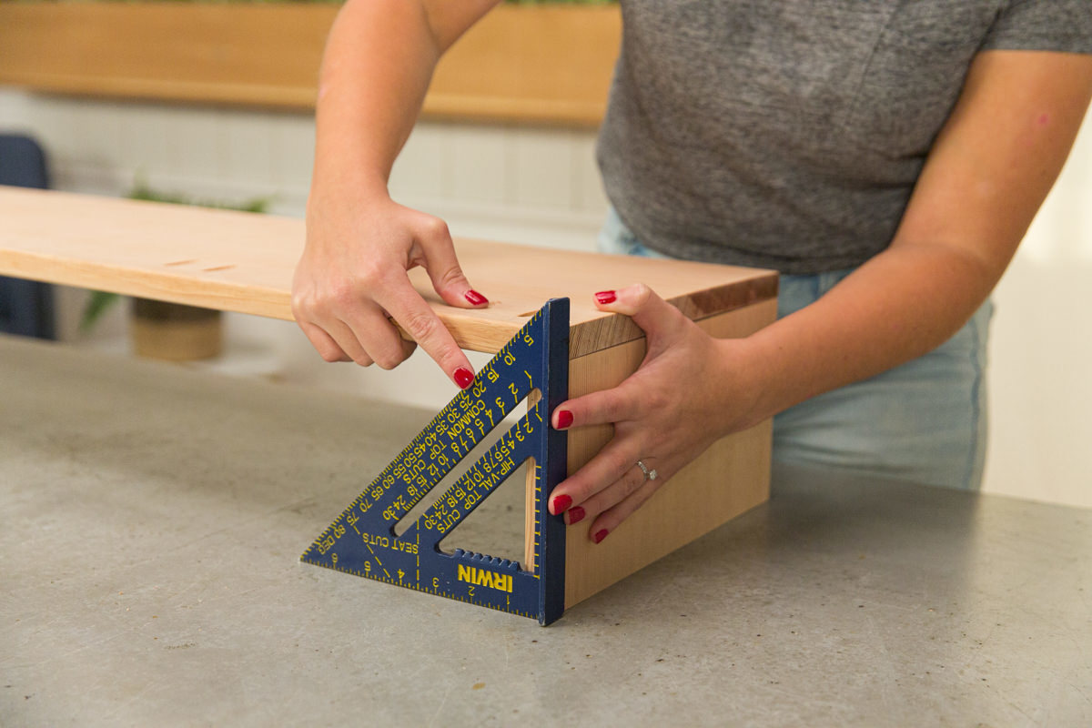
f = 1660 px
Looking at the wooden plank at <684, 491> and the denim jeans, what sits nearer the lens is the wooden plank.
